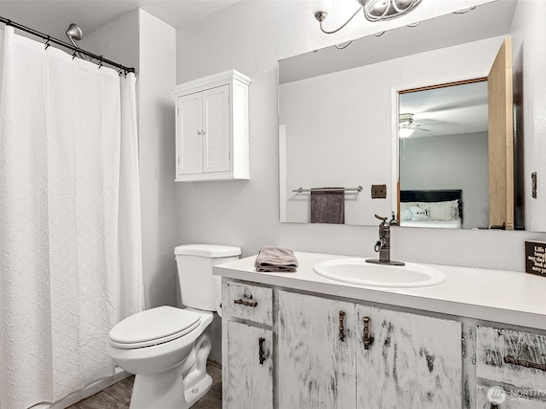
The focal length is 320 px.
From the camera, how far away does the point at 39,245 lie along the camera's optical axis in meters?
1.66

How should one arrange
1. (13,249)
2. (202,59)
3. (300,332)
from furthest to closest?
(202,59)
(13,249)
(300,332)

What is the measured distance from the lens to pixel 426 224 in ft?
5.06

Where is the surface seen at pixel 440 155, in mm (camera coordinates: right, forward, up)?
(785, 1502, 229)

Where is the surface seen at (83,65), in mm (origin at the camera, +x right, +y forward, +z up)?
(-1135, 1893, 835)

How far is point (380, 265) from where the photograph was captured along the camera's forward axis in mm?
1490

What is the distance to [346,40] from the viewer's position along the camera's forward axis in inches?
69.3

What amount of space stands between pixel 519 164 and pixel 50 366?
2.50 m

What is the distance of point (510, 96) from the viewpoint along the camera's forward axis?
134cm

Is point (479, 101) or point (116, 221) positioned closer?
point (479, 101)

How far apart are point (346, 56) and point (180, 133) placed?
1.18m

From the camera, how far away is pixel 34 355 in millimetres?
1637

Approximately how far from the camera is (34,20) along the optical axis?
7.73 feet

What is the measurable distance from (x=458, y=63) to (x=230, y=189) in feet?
4.78

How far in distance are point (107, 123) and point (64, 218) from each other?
0.66 meters

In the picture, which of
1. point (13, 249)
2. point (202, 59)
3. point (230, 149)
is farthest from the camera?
point (202, 59)

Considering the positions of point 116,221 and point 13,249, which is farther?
point 116,221

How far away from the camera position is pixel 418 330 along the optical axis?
3.44ft

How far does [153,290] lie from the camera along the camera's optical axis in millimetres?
2302

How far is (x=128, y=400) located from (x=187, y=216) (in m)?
1.22

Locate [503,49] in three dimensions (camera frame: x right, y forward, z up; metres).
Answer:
(0.98, 1.36, 0.66)

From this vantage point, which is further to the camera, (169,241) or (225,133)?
(169,241)

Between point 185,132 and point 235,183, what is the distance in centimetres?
49
